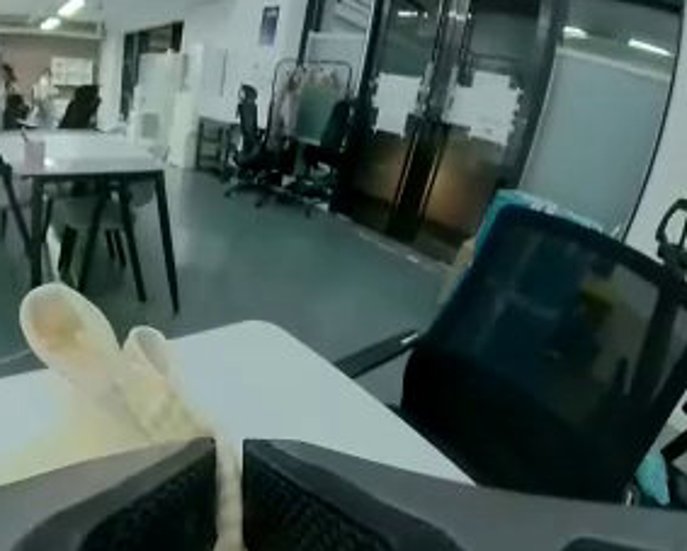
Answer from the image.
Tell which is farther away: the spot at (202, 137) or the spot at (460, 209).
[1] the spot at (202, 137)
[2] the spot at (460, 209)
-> 1
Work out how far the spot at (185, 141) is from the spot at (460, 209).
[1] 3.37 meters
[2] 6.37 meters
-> 1
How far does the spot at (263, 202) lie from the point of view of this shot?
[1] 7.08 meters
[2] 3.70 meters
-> 2
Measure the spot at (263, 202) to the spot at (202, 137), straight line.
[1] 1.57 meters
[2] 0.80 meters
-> 1
